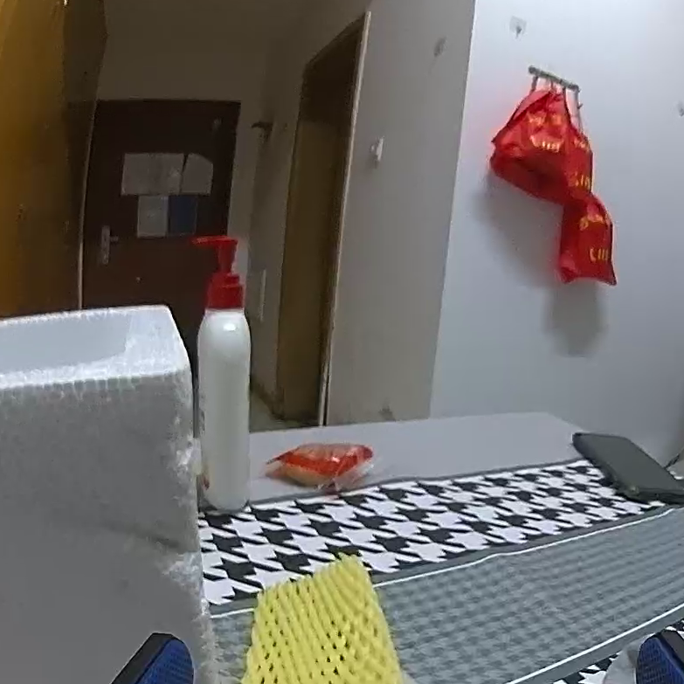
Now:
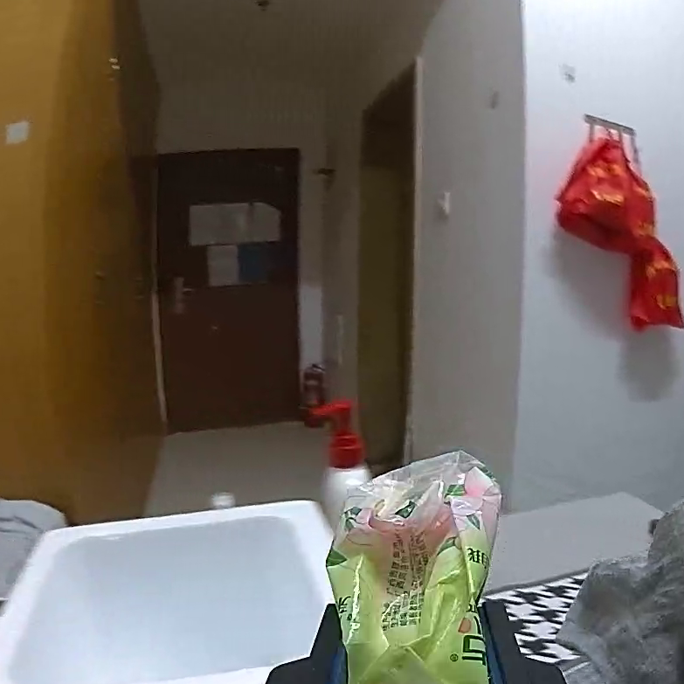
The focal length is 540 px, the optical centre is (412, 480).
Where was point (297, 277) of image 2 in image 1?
[225, 231]
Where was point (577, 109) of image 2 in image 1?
[523, 61]
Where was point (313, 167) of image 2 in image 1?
[251, 121]
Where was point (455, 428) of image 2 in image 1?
[370, 374]
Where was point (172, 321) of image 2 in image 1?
[96, 271]
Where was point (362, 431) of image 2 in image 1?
[279, 386]
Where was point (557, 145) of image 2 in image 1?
[499, 93]
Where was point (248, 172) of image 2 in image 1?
[185, 123]
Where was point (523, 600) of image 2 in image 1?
[426, 491]
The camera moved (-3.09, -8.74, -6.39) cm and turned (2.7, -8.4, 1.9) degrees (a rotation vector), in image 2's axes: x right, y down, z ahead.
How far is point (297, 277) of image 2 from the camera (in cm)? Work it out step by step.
Match in image 1: (225, 231)
Lens distortion: too large to triangulate
Depth by eye ≈ 362.9 cm
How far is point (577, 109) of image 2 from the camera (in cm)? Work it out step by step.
Match in image 1: (523, 61)
Lens distortion: too large to triangulate
Depth by eye ≈ 125.6 cm
